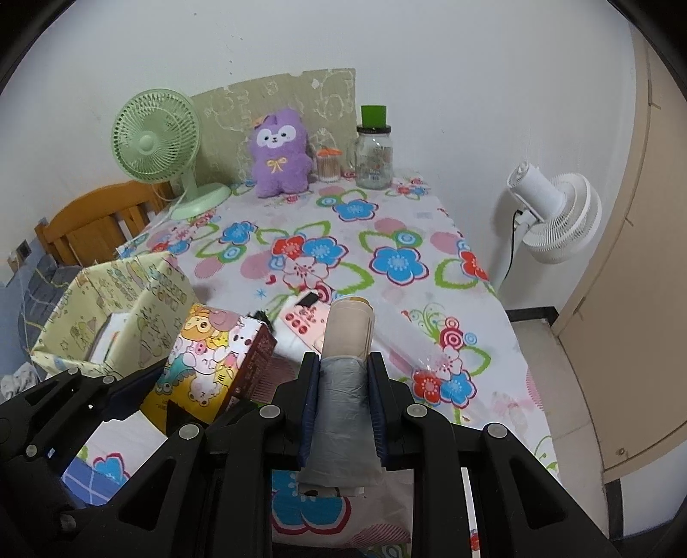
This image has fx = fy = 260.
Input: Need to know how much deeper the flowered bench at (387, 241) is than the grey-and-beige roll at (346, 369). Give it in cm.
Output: The difference in camera distance, the flowered bench at (387, 241) minus the grey-and-beige roll at (346, 369), is 29 cm.
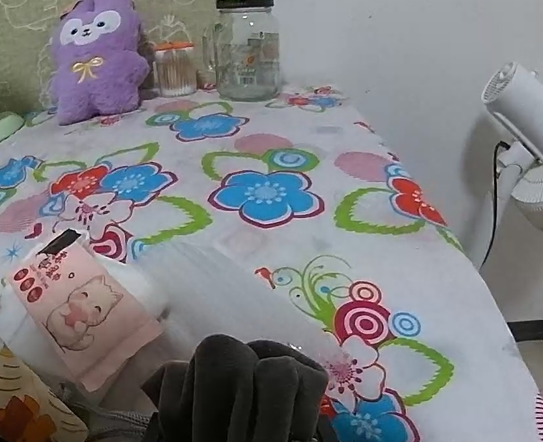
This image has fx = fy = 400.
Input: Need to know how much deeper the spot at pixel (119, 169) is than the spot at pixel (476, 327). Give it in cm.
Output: The difference in camera distance, the spot at pixel (119, 169) minus the spot at pixel (476, 327), is 16 cm.
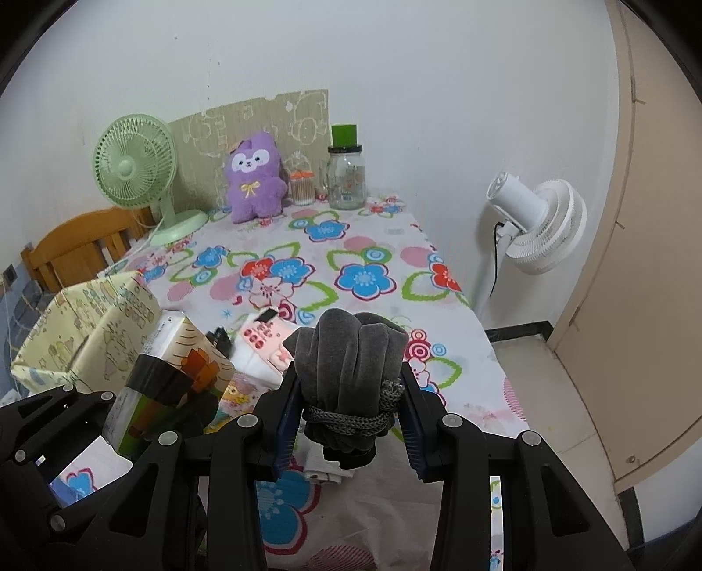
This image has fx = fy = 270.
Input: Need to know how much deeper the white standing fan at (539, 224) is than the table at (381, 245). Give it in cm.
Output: The difference in camera distance, the white standing fan at (539, 224) minus the table at (381, 245), is 10 cm.
